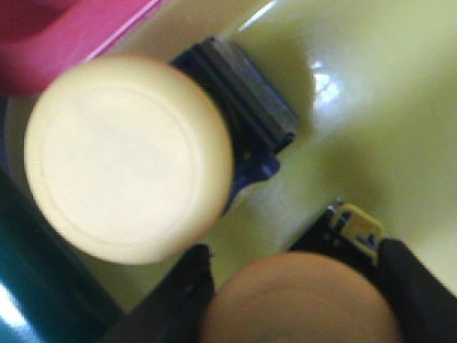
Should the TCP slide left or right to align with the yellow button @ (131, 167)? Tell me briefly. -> From what I can see, left.
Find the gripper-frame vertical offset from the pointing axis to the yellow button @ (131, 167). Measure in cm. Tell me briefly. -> A correction of 3.2 cm up.
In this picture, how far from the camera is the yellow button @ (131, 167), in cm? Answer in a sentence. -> I'd say 9.6 cm.
